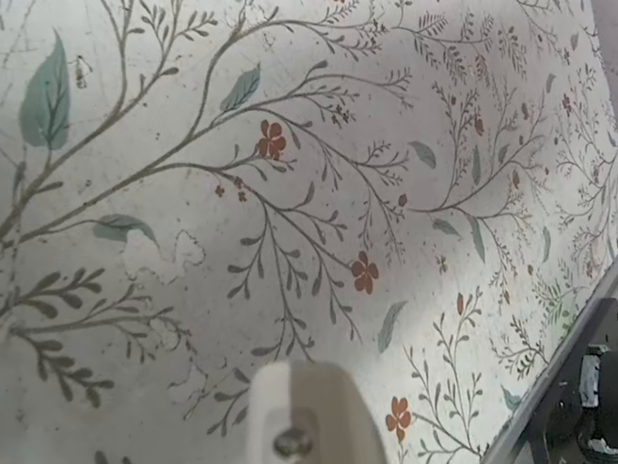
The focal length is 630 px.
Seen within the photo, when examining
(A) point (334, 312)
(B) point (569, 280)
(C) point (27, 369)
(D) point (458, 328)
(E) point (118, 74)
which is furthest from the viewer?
(B) point (569, 280)

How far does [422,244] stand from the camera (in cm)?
32.0

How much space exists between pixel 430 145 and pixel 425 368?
0.357ft

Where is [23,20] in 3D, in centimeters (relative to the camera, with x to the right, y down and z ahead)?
(-7.8, -5.5, 17.3)

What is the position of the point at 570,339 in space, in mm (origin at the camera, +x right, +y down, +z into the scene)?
(190, 71, 459)

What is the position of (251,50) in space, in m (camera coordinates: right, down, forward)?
(-0.022, -0.066, 0.239)

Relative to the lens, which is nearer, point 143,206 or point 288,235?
point 143,206

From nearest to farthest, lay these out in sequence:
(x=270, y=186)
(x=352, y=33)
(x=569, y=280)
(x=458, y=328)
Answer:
(x=270, y=186) < (x=352, y=33) < (x=458, y=328) < (x=569, y=280)

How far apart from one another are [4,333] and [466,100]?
28.7 centimetres

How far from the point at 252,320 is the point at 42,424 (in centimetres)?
7.7

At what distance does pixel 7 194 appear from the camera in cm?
16.7

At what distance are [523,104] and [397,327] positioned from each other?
0.744 feet

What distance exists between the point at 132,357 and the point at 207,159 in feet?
0.216

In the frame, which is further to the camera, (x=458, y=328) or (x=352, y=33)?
(x=458, y=328)

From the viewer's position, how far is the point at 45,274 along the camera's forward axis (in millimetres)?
174

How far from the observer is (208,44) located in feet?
0.732

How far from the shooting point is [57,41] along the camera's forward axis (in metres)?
0.180

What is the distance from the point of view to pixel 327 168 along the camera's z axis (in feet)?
0.879

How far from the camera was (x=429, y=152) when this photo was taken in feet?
1.100

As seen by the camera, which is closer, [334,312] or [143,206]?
[143,206]

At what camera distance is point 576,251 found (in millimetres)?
492

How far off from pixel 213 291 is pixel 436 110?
0.605ft

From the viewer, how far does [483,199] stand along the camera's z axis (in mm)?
379
